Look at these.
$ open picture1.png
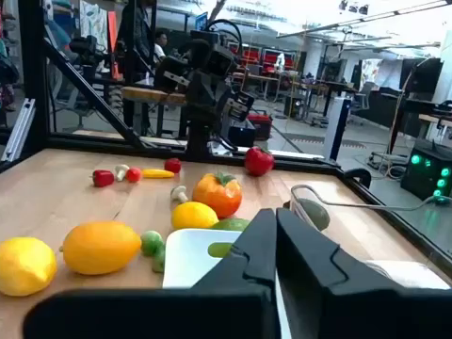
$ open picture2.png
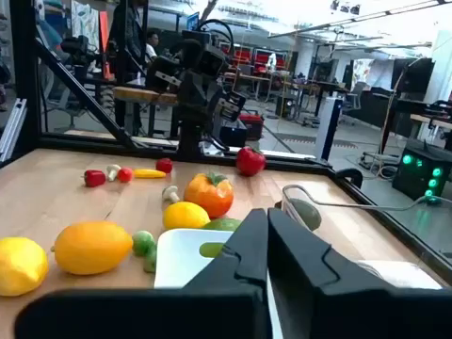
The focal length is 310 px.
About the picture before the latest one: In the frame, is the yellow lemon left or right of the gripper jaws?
Left.
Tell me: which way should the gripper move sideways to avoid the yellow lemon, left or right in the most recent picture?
Right.
